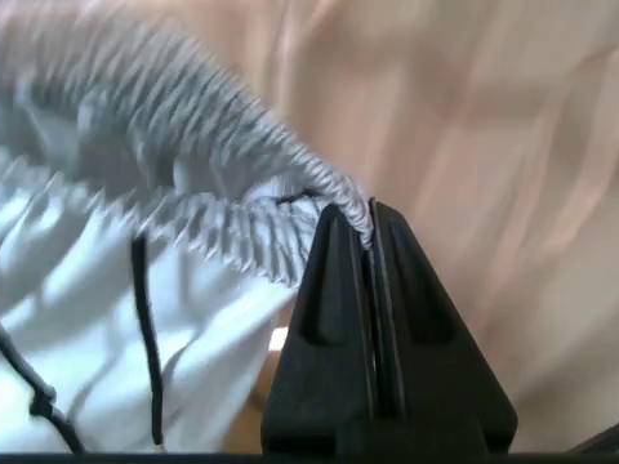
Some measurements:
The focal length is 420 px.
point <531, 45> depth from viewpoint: 45.4 cm.
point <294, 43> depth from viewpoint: 57.6 cm.
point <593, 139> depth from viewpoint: 48.9 cm.
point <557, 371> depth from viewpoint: 76.2 cm.
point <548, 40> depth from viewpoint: 44.5 cm.
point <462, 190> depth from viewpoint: 60.9 cm.
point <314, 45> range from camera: 56.0 cm.
